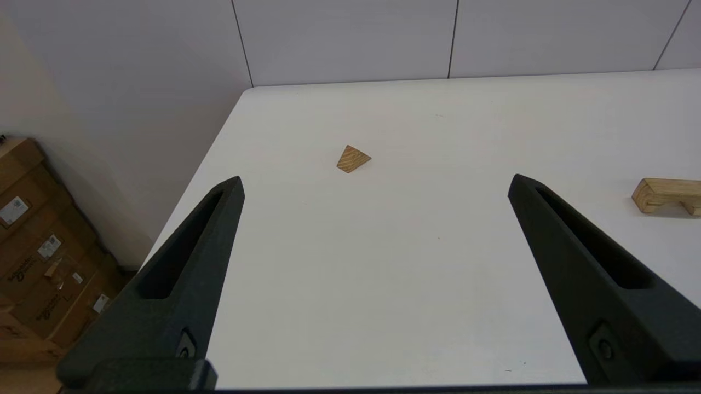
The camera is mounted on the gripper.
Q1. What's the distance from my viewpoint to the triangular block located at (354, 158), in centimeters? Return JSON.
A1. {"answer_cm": 49.7}

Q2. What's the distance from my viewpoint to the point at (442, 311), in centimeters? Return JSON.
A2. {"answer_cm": 32.3}

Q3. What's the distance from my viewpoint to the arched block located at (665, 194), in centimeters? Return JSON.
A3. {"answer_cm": 38.4}

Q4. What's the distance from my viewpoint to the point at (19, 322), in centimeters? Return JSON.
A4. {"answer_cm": 84.3}

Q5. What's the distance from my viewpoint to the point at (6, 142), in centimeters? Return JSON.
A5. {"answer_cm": 85.0}

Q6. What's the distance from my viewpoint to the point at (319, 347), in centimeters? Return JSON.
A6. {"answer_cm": 30.1}

